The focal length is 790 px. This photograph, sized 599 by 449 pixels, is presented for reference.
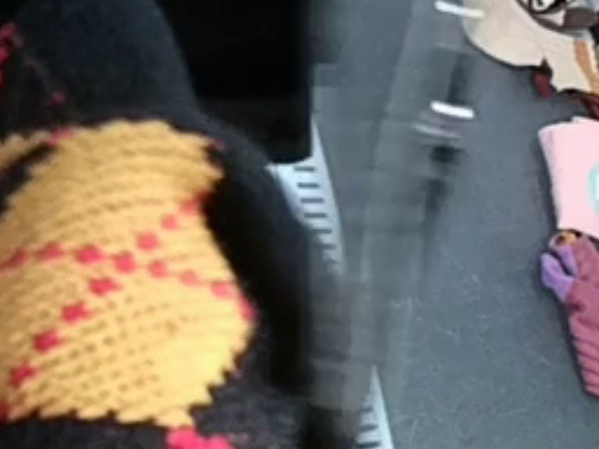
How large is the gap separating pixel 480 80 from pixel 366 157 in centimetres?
59.8

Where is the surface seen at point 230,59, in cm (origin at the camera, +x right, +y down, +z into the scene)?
(-1.2, -2.9, 13.7)

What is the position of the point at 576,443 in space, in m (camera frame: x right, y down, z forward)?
(0.207, 0.162, 0.549)

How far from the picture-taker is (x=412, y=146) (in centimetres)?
9.3

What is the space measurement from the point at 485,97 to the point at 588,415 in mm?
272

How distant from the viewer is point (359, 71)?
0.312 ft

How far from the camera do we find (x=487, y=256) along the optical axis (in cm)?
58.2

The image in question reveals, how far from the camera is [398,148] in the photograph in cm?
9.3

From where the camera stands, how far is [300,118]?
0.147 m

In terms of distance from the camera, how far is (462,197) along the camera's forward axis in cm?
59.3

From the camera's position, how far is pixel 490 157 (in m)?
0.624

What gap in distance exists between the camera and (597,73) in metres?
0.712

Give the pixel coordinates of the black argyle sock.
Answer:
(90, 335)
